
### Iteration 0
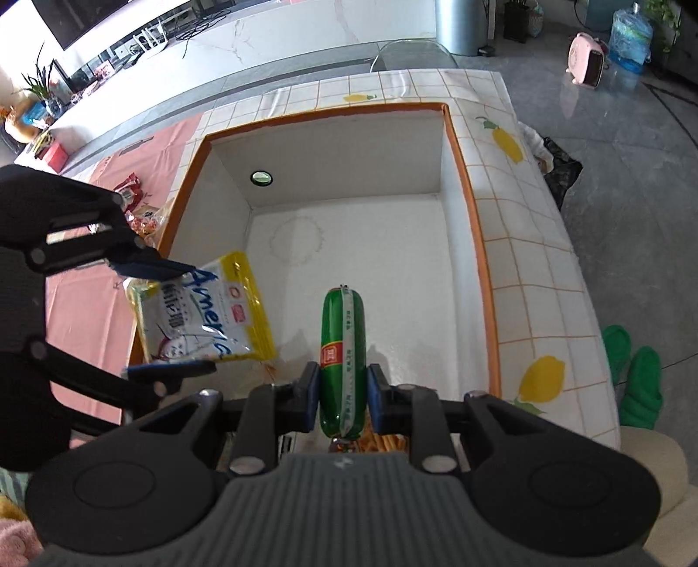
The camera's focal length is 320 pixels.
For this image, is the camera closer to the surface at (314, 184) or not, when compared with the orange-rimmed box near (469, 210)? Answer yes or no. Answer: no
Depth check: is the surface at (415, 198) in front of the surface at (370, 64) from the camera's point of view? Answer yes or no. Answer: yes

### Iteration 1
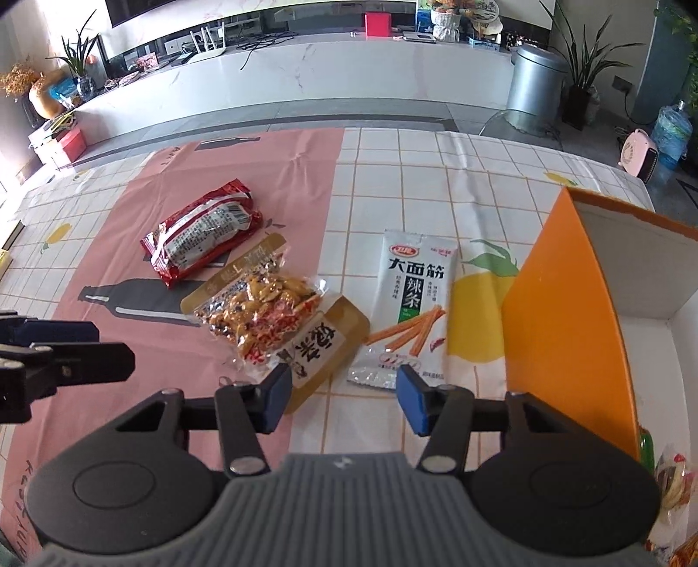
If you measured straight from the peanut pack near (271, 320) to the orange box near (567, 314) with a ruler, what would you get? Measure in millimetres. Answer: 164
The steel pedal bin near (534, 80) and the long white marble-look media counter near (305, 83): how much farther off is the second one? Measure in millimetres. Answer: 327
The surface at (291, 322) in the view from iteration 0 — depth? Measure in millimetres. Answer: 290

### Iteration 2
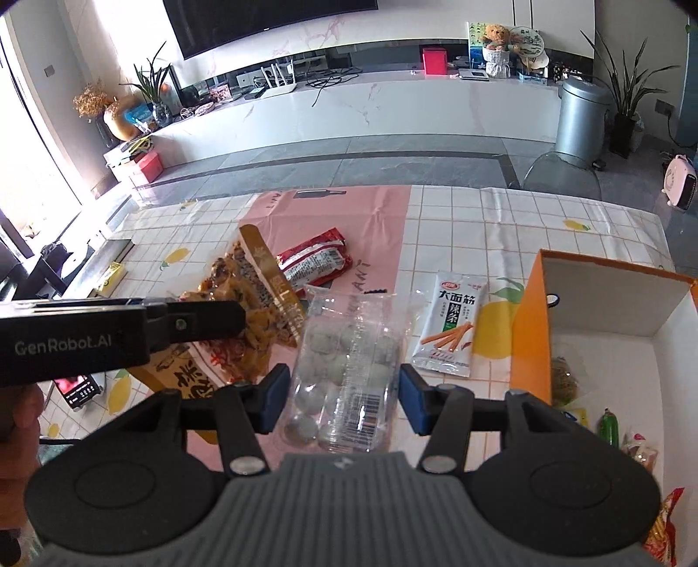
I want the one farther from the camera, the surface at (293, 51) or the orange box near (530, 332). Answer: surface at (293, 51)
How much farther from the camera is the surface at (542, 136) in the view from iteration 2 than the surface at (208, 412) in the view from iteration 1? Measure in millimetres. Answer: 1228

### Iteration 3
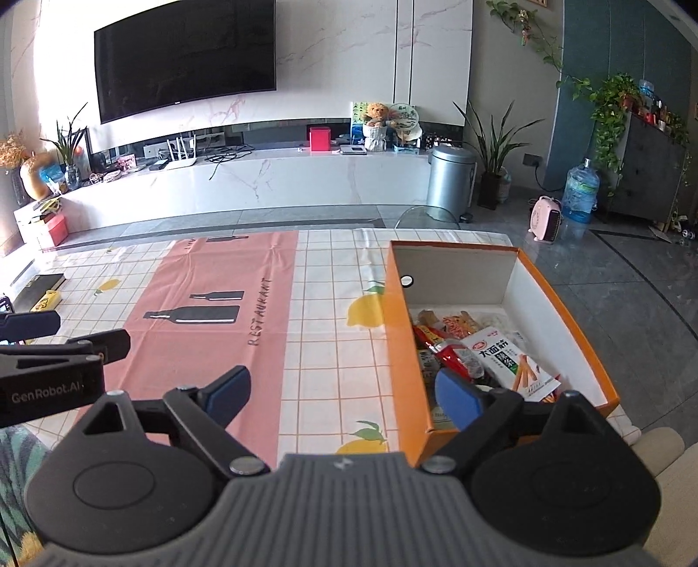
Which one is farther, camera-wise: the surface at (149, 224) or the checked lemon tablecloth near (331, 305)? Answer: surface at (149, 224)
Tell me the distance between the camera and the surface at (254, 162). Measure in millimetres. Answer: 1667
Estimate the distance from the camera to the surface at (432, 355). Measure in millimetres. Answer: 323
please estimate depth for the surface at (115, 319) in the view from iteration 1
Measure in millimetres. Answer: 244
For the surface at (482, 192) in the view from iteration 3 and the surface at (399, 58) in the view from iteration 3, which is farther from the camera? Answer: surface at (482, 192) in the view from iteration 3

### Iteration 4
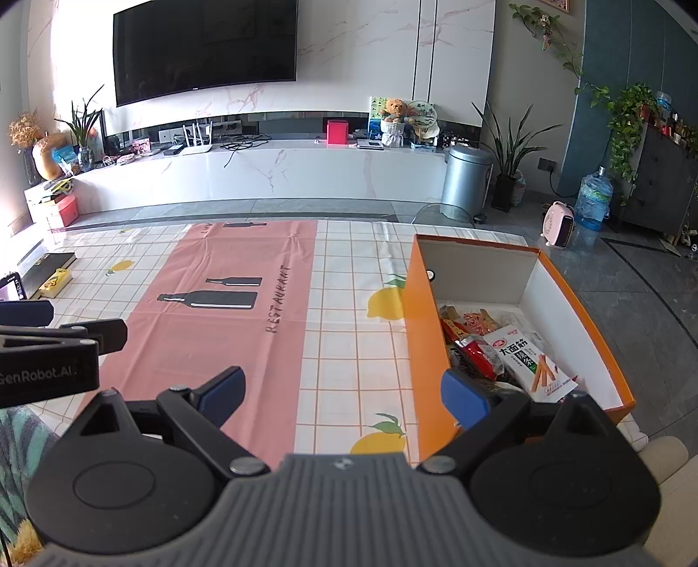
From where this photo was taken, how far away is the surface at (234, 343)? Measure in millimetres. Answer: 420
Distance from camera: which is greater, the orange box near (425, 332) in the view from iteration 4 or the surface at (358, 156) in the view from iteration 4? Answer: surface at (358, 156) in the view from iteration 4
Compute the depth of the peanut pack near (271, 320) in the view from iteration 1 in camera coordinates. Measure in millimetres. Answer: 193
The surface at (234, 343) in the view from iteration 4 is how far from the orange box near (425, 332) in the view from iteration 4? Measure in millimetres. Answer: 250
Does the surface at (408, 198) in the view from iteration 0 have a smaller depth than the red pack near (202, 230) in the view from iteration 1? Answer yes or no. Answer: no
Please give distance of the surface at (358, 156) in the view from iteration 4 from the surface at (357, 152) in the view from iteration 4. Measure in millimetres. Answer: 22
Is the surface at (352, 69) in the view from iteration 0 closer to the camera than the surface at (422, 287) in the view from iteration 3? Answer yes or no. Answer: no
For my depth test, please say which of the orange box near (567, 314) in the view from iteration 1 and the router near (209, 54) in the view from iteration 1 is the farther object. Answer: router
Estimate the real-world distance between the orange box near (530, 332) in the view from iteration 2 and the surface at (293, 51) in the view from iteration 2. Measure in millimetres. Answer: 1921
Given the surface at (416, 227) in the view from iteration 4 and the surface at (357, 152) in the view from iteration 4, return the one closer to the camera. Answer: surface at (416, 227) in the view from iteration 4
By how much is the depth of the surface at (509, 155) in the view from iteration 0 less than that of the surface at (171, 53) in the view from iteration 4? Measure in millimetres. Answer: 974
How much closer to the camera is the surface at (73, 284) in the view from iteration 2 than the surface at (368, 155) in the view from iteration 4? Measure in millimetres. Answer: 1143
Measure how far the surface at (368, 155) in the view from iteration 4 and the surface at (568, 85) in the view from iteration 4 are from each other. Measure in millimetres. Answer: 1604
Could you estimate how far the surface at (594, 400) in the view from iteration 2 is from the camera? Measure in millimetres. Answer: 256
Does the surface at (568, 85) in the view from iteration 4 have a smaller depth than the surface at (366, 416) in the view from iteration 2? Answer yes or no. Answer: no
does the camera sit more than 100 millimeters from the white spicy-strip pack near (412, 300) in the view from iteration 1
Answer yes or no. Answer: yes
